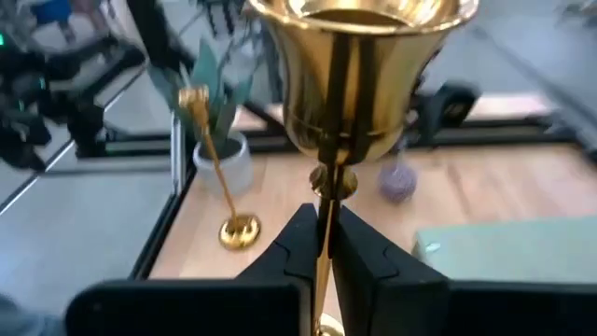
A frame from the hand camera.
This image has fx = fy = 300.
greater camera distance (point (x=294, y=104), point (x=134, y=119)):
point (x=134, y=119)
spatial distance point (x=88, y=157) to point (x=294, y=104) (centimetres):
74.7
viewer distance to point (x=40, y=268) (centimetres):
140.6
point (x=573, y=158) distance from lens (centimetres):
53.1
point (x=20, y=195) depth from viewpoint (centimetres):
182.7
point (x=484, y=131) distance from viewpoint (centimetres):
59.7
